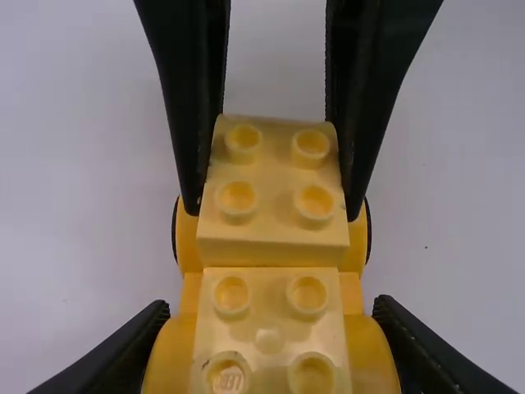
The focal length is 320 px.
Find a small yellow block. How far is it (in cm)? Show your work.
Location: (271, 328)
Endpoints: (196, 330), (344, 330)
Size in pixels = 344 - 196 = 148 px
Actual size: about 3.3 cm
Distance = focal length * actual size / size in pixels = 320 * 3.3 / 148 = 7.1 cm
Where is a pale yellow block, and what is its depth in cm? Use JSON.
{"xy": [272, 208], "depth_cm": 7.7}
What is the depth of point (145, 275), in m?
0.118
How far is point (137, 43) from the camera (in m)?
0.208
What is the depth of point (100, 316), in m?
0.110
